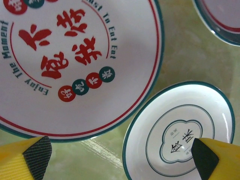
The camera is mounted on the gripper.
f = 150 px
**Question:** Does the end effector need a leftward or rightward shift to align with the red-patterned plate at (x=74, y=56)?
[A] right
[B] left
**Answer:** B

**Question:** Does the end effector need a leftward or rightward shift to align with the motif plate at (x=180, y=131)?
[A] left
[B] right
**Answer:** B

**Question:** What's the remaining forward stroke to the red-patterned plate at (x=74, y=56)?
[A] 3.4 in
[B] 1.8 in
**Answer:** A

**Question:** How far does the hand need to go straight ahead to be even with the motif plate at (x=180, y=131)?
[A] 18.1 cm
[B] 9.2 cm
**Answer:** B

